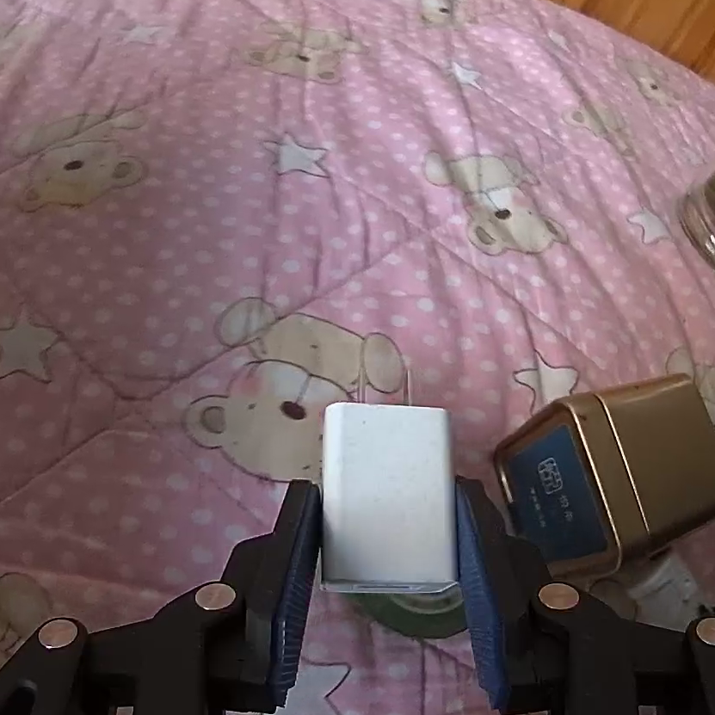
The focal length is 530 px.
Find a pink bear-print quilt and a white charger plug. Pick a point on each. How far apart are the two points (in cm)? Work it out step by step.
Pink bear-print quilt: pixel (237, 185), depth ~ 18.5 cm
White charger plug: pixel (385, 457), depth ~ 11.7 cm
Gap across the image ~ 10.1 cm
Depth gap = 18.5 - 11.7 = 6.8 cm
Total distance = sqrt(gap across the image**2 + depth gap**2) = sqrt(10.1**2 + 6.8**2) = 12.2 cm
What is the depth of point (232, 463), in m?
0.141
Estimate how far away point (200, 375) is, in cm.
15.0
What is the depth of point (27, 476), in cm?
12.2
